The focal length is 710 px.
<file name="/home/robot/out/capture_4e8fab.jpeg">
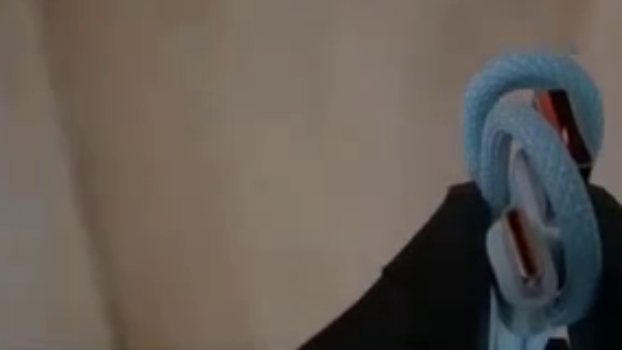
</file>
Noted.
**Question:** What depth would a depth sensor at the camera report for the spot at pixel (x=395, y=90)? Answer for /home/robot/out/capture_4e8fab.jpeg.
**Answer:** about 191 millimeters

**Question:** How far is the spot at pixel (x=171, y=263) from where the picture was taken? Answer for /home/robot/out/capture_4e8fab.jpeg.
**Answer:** about 237 millimeters

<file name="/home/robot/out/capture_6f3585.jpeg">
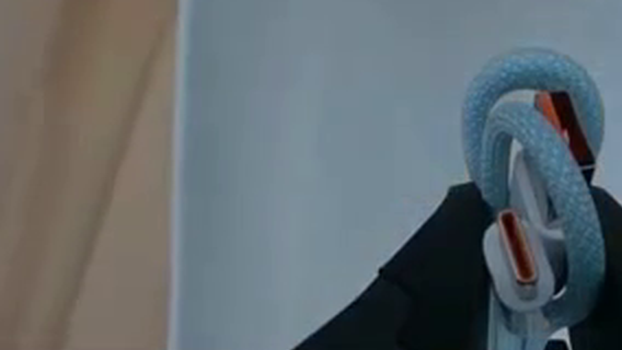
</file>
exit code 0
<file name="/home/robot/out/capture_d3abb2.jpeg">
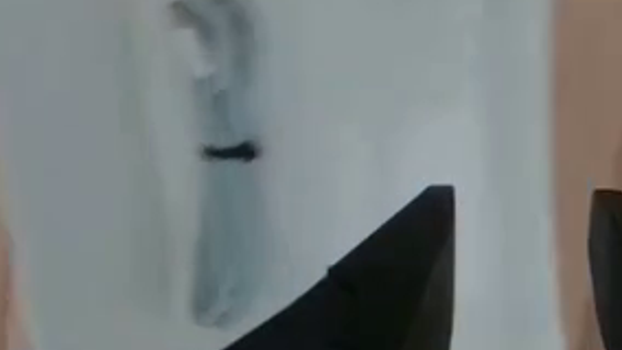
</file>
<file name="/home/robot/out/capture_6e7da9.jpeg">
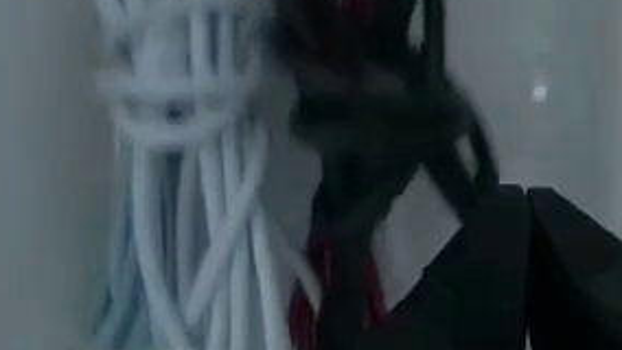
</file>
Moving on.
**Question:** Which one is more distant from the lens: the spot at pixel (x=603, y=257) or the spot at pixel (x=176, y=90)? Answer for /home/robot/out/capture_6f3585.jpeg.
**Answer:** the spot at pixel (x=176, y=90)

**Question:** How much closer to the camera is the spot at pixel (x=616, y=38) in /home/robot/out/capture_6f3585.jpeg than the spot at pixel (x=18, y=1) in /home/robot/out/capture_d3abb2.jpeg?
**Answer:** 87 millimeters

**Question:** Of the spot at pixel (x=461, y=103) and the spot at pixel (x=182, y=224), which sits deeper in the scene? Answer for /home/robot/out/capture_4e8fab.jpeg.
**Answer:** the spot at pixel (x=182, y=224)

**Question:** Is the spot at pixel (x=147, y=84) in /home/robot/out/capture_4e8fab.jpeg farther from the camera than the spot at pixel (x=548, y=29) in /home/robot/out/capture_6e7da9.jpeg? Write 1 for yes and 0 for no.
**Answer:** 1

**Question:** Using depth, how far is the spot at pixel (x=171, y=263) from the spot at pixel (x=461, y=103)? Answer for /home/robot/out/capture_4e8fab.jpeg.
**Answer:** about 105 millimeters

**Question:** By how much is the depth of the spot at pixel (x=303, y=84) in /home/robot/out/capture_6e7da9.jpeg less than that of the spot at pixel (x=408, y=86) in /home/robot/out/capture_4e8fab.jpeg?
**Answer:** 30 millimeters

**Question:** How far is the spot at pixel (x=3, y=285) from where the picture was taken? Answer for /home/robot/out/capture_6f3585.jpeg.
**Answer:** about 208 millimeters

